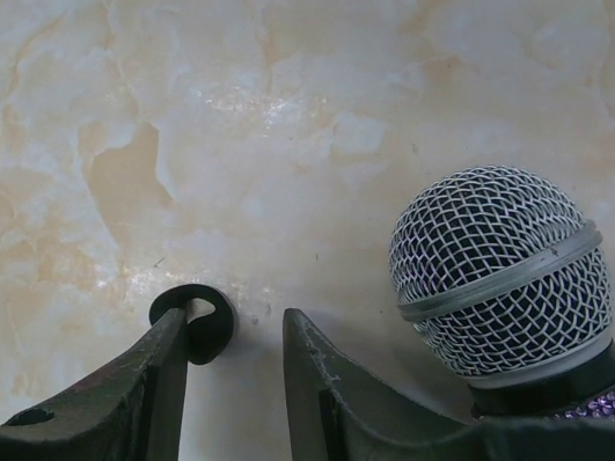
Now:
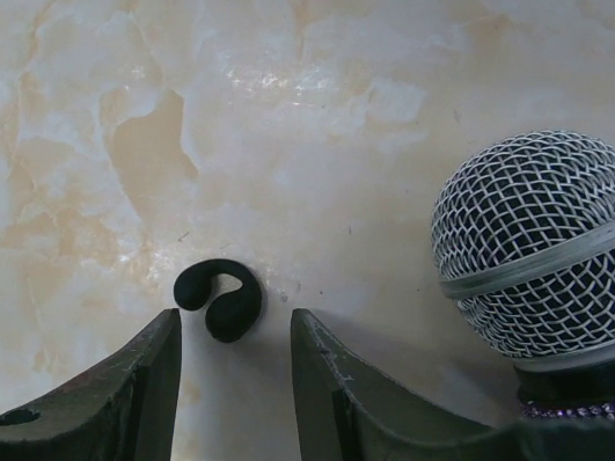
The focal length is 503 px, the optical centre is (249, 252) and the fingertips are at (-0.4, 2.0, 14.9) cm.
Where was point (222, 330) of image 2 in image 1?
[197, 352]
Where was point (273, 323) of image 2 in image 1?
[246, 344]
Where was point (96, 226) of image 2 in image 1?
[74, 252]
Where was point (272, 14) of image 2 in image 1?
[243, 52]
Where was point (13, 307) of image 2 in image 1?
out of view
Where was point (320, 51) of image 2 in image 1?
[287, 87]
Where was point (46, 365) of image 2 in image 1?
[25, 388]
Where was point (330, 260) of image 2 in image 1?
[298, 284]
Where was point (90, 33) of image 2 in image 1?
[70, 67]
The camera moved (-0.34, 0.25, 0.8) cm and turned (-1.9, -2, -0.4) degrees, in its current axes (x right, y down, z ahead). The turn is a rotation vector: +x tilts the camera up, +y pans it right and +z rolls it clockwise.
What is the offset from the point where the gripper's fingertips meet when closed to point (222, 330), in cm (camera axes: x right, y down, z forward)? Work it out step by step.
Match in image 1: (197, 352)
Lens distortion: small
With the camera's turn undone = (197, 352) rotated by (1.9, 2, 0.4) degrees = (214, 334)
Shift in x = 214 - 222 = -8 px, too small to triangulate
Depth ~ 15.0 cm
Right of the camera = (x - centre x) * depth / focal length = (222 - 249) * 15.0 / 503 = -0.8 cm
Down from the camera = (y - centre y) * depth / focal length = (330 - 252) * 15.0 / 503 = 2.3 cm
From the fingertips = (right, down, depth) - fingertips = (-0.8, 2.3, 15.0) - (-0.4, 2.0, 14.9) = (-0.4, 0.3, 0.1) cm
Between the fingers? yes
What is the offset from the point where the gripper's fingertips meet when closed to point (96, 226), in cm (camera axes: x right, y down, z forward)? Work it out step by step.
Match in image 1: (74, 252)
Lens distortion: small
With the camera's turn undone = (74, 252) rotated by (1.9, 2, 0.4) degrees = (93, 234)
Shift in y = 234 - 226 = 8 px, too small to triangulate
Depth ~ 16.9 cm
Right of the camera = (x - centre x) * depth / focal length = (96 - 249) * 16.9 / 503 = -5.1 cm
Down from the camera = (y - centre y) * depth / focal length = (226 - 252) * 16.9 / 503 = -0.9 cm
From the fingertips = (right, down, depth) - fingertips = (-5.1, -0.9, 16.9) - (-0.4, 2.0, 14.9) = (-4.7, -2.9, 2.0) cm
Between the fingers? no
